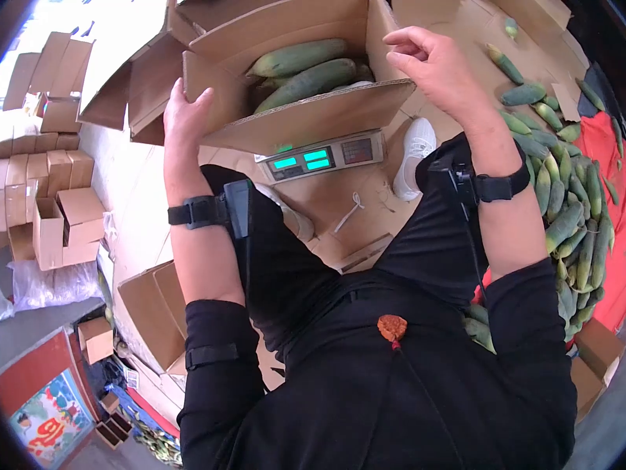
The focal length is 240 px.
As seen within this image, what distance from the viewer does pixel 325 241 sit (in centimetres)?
71.1

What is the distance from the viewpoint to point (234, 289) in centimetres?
28.2

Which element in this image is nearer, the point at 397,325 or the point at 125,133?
the point at 397,325

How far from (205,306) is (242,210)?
123 millimetres

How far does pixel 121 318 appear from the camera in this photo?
1.153 m

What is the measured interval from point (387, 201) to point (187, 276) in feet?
1.852

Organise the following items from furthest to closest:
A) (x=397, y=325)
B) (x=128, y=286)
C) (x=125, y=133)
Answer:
1. (x=125, y=133)
2. (x=128, y=286)
3. (x=397, y=325)

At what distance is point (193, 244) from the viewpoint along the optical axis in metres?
0.258

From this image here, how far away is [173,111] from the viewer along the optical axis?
23.8 cm

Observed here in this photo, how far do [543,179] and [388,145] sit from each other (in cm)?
53.4

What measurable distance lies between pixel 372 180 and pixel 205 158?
52.5 cm

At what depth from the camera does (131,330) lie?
1161 mm

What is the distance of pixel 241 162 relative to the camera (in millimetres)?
719

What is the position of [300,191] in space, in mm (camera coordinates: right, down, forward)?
(-38, -126, 697)

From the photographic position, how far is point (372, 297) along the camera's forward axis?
0.333 metres

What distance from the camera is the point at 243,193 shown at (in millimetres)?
279

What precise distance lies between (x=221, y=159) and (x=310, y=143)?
1.034ft

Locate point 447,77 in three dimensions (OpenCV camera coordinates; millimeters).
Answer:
(114, -137, 151)

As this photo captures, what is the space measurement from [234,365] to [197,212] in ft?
0.554

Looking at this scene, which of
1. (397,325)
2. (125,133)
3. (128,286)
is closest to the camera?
(397,325)

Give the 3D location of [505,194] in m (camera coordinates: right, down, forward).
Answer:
(0.168, -0.036, 0.159)

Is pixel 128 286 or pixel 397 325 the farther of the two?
pixel 128 286
